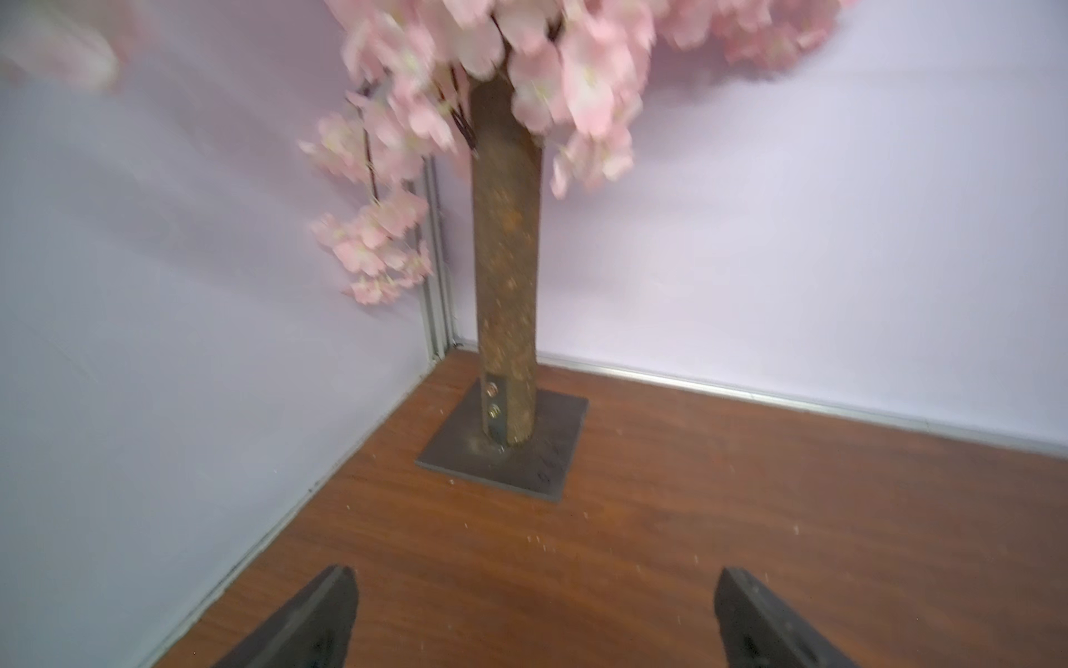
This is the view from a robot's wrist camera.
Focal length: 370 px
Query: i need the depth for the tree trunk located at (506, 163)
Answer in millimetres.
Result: 244 millimetres
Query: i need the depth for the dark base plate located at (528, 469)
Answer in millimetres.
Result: 339 millimetres
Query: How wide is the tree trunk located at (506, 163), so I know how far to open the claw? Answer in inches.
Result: 1.9 inches
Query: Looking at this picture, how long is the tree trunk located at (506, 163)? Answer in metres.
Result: 0.272 metres
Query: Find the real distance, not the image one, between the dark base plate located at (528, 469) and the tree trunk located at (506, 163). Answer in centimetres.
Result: 23.4 centimetres
